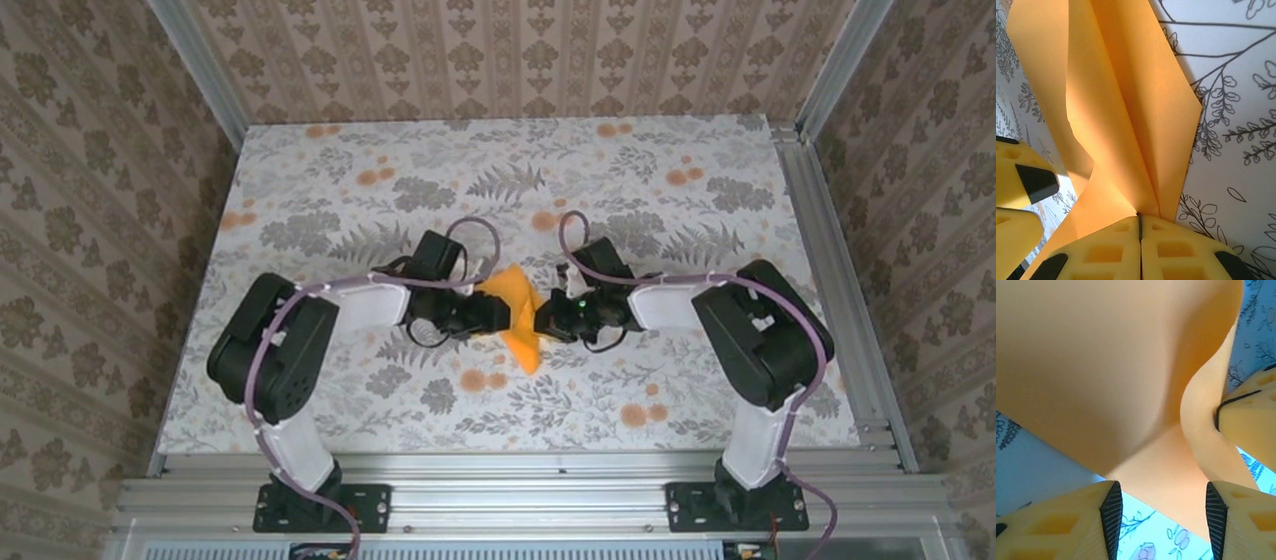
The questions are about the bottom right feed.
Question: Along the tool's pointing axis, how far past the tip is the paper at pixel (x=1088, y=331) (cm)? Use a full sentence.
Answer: Ignoring sideways offset, the paper at pixel (x=1088, y=331) is ahead of the fingertips along the approach axis by 1.6 cm.

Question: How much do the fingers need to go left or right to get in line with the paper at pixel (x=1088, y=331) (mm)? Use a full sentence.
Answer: The TCP must translate sideways to align with the paper at pixel (x=1088, y=331), by 24 mm to the left.

